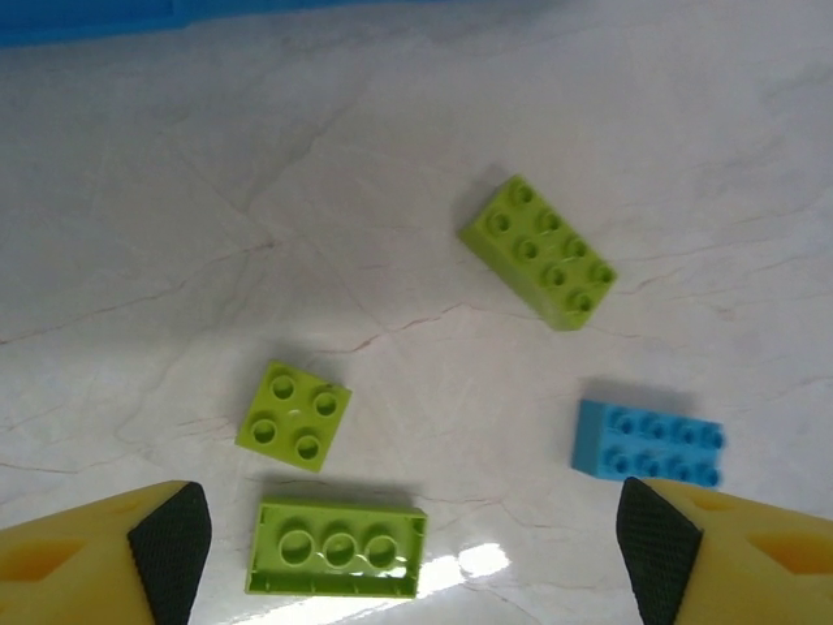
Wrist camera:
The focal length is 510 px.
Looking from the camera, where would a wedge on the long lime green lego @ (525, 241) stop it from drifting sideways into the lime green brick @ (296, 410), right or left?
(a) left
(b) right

(a)

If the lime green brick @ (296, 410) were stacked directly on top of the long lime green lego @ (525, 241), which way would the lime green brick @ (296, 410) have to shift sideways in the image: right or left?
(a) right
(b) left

(a)

